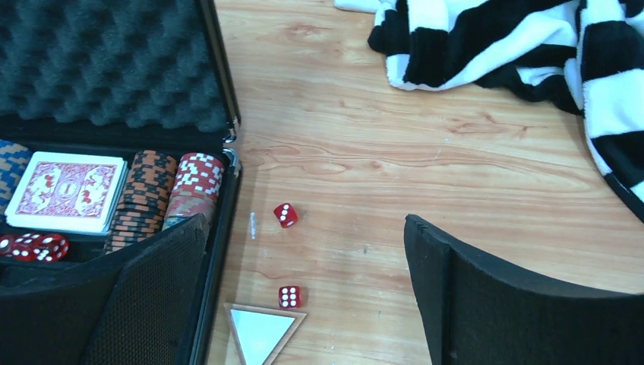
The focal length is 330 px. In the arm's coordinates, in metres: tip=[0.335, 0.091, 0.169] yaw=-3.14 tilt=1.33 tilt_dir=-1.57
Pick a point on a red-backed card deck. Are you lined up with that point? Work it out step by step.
Red-backed card deck: at (65, 195)
Where the gripper would land if lowered vertically: (314, 281)
Gap right in the image ≈ -0.224 m
Gap up in the image ≈ 0.068 m
Image right, in the arm's axes = (cos(yaw), sin(yaw)) = (cos(-3.14), sin(-3.14)) = (-1.000, -0.002)
Image up, in the arm's axes = (-sin(yaw), cos(yaw)) = (0.002, -1.000)
Move = gap right × image right + gap up × image up = -0.224 × (-1.000, -0.002) + 0.068 × (0.002, -1.000) = (0.224, -0.068) m
Goal = tip + move = (0.335, 0.091) + (0.224, -0.068) = (0.559, 0.023) m
Distance to move = √(0.224² + (-0.068)²) = 0.234 m
Lined up (within 0.02 m)? 0.234 ≥ 0.02, so no
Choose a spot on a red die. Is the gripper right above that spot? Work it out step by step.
Red die: at (285, 212)
Where the gripper would land if lowered vertically: (314, 281)
Gap right in the image ≈ -0.026 m
Gap up in the image ≈ 0.058 m
Image right, in the arm's axes = (cos(yaw), sin(yaw)) = (cos(-3.14), sin(-3.14)) = (-1.000, -0.002)
Image up, in the arm's axes = (-sin(yaw), cos(yaw)) = (0.002, -1.000)
Move = gap right × image right + gap up × image up = -0.026 × (-1.000, -0.002) + 0.058 × (0.002, -1.000) = (0.026, -0.058) m
Goal = tip + move = (0.335, 0.091) + (0.026, -0.058) = (0.361, 0.033) m
Distance to move = √(0.026² + (-0.058)²) = 0.064 m
Lined up (within 0.02 m)? 0.064 ≥ 0.02, so no
